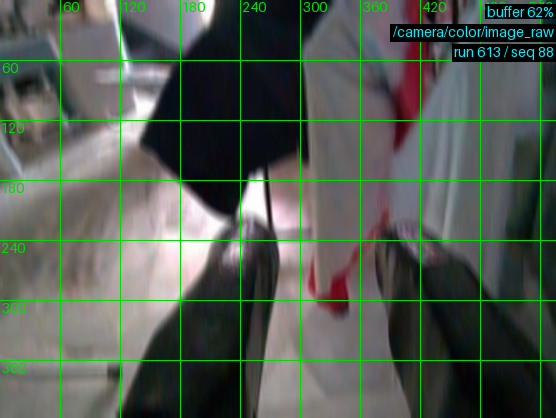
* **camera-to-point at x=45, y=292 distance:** 126.6 centimeters.
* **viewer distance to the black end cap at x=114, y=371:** 97.0 centimeters.
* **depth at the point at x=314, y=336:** 101.3 centimeters.
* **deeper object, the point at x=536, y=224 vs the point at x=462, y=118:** The point at x=536, y=224.
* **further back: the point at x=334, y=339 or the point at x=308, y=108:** The point at x=334, y=339.
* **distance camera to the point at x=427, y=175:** 59.5 centimeters.
